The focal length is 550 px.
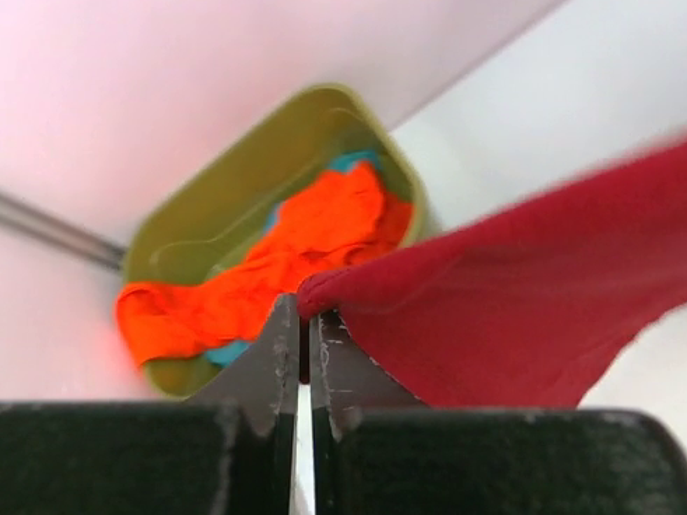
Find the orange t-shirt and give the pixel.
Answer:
(266, 262)

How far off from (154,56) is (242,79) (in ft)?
0.344

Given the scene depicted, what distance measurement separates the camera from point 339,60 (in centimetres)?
65.7

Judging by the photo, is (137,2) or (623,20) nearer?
(137,2)

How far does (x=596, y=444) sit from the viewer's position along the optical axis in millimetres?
34

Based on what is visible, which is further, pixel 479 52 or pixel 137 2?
pixel 479 52

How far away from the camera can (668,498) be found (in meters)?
0.033

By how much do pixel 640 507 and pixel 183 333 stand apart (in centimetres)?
70.1

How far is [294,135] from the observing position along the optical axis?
69.9 cm

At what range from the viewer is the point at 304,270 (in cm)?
69.0

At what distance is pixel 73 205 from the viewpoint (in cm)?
65.7

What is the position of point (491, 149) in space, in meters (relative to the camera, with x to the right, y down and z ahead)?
(0.187, -0.138, 0.697)

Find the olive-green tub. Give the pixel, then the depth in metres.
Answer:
(227, 188), 0.724 metres

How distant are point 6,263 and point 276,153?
34.3 cm

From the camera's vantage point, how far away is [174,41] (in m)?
0.553

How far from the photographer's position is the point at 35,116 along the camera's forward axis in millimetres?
551

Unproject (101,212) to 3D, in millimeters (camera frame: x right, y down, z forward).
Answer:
(-313, -59, 686)

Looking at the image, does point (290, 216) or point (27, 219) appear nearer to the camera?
point (27, 219)

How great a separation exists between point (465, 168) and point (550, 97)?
0.134 meters
